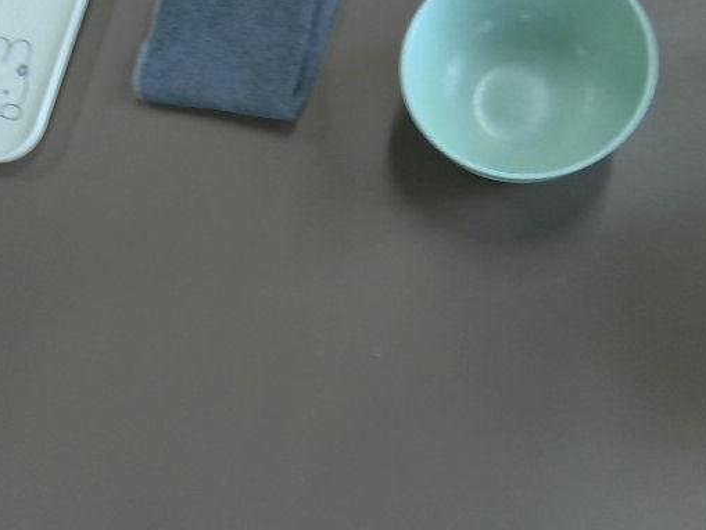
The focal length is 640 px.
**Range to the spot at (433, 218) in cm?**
39.7 centimeters

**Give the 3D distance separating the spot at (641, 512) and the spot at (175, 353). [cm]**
28.7 centimeters

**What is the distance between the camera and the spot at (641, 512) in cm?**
34.9 centimeters

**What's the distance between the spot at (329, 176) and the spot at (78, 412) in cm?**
22.4 centimeters

